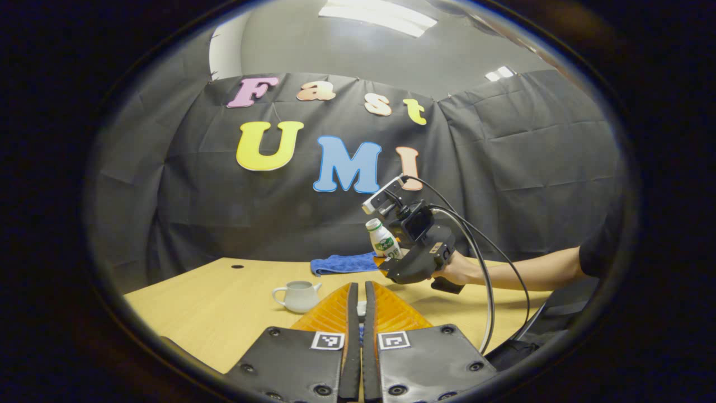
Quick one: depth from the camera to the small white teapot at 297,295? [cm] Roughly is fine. 35 cm
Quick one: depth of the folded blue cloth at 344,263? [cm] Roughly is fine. 71 cm
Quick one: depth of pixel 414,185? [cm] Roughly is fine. 105 cm
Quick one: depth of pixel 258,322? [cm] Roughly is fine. 26 cm
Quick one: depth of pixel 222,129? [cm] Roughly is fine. 69 cm
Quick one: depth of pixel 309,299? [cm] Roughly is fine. 35 cm
